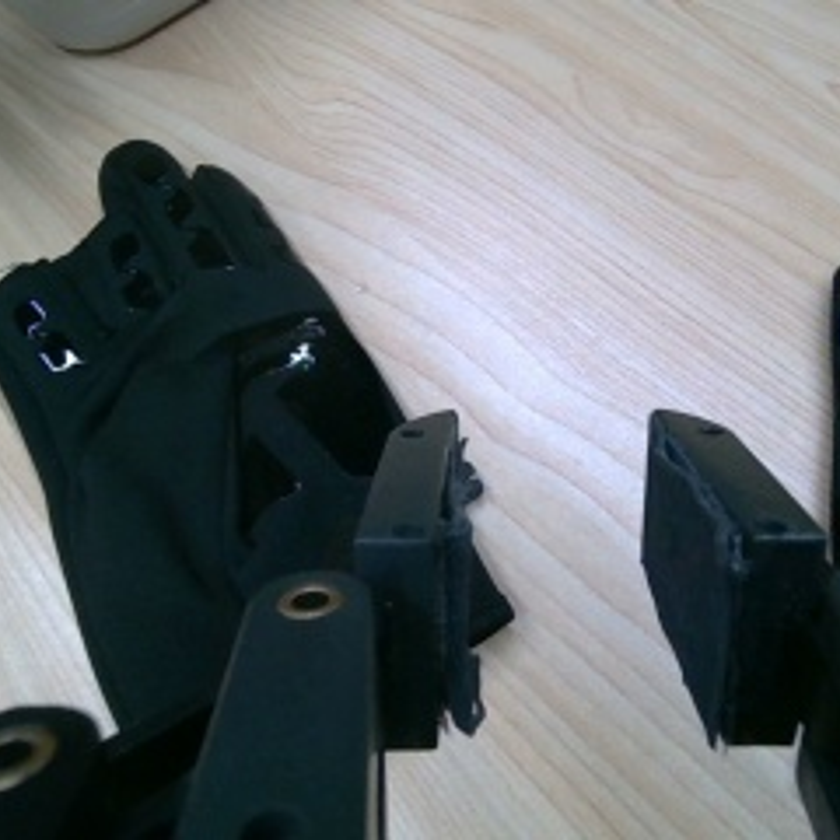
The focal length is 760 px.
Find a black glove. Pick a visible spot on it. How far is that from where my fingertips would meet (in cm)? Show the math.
Where the fingertips would meet: pixel (548, 464), depth ≈ 11.2 cm
Black glove: pixel (197, 397), depth ≈ 21.8 cm
Ahead = object depth - fingertip depth = 21.8 - 11.2 = 10.6 cm
Right of the fingertips ≈ -9.2 cm
Down from the fingertips ≈ -1.3 cm
Straight-line distance = sqrt(ahead^2 + right^2 + down^2) = sqrt(10.6^2 + (-9.2)^2 + (-1.3)^2) = 14.1 cm
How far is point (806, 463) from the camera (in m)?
0.208
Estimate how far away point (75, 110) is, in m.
0.302
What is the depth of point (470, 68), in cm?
29.6
